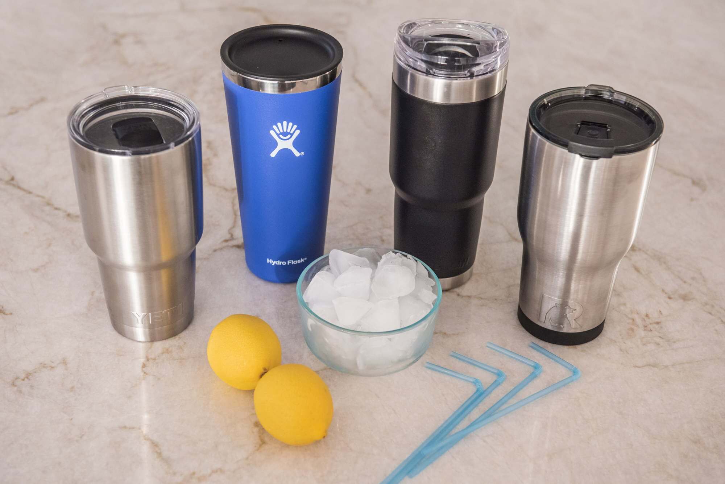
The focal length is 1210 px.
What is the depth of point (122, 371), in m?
0.938
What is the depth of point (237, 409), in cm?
90.9
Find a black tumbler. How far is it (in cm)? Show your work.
Pixel: (444, 138)
Edges: (442, 286), (451, 21)
Span in the image = sqrt((451 - 442)^2 + (286 - 21)^2) = 265 px
Actual span: about 20.9 cm
Distance = focal length * actual span / span in the image = 1210 * 20.9 / 265 = 95.4 cm
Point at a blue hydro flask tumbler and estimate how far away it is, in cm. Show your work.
Pixel: (282, 142)
Edges: (282, 24), (282, 281)
Span in the image = 281 - 24 = 257 px
Actual span: about 20.6 cm
Distance = focal length * actual span / span in the image = 1210 * 20.6 / 257 = 97.0 cm
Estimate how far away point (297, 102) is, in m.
0.942
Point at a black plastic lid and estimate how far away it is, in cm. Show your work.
Pixel: (595, 121)
Edges: (528, 112), (662, 129)
Span in the image = sqrt((662 - 528)^2 + (129 - 112)^2) = 135 px
Actual span: about 10.1 cm
Distance = focal length * actual span / span in the image = 1210 * 10.1 / 135 = 90.5 cm
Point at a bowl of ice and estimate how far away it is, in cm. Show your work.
Pixel: (368, 309)
Edges: (300, 308), (436, 311)
Span in the image = sqrt((436 - 300)^2 + (311 - 308)^2) = 136 px
Actual span: about 10.5 cm
Distance = focal length * actual span / span in the image = 1210 * 10.5 / 136 = 93.4 cm
